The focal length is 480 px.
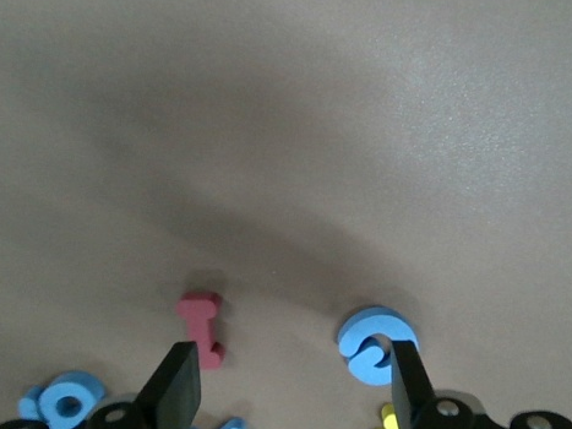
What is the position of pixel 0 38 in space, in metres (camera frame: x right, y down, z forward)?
(-0.106, -0.066, 0.181)

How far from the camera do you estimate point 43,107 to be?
7.34 inches

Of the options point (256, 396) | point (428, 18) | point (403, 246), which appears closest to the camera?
point (428, 18)

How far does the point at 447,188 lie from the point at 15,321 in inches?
7.39

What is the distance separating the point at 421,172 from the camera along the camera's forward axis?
0.590ft

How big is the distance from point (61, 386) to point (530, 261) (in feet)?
0.66

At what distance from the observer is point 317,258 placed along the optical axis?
0.19 metres

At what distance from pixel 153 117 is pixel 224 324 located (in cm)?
8.9

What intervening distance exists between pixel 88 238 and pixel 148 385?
0.09 meters

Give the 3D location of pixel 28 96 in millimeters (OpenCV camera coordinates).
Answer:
(-98, -45, 186)

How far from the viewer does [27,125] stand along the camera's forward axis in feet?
0.62

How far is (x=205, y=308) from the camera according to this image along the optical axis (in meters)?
0.20

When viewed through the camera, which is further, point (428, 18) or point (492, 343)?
point (492, 343)

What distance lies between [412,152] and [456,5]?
0.06 m

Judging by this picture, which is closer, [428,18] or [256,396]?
[428,18]

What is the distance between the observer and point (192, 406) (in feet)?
0.51

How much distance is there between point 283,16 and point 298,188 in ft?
0.21

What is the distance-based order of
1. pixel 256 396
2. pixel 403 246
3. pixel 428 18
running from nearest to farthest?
pixel 428 18, pixel 403 246, pixel 256 396

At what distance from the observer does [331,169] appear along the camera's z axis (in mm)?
183

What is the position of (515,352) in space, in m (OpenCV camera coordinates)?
(0.097, 0.058, 0.196)

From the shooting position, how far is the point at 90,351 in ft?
0.70

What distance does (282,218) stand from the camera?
0.623ft

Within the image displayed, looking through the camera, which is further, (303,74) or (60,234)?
(60,234)
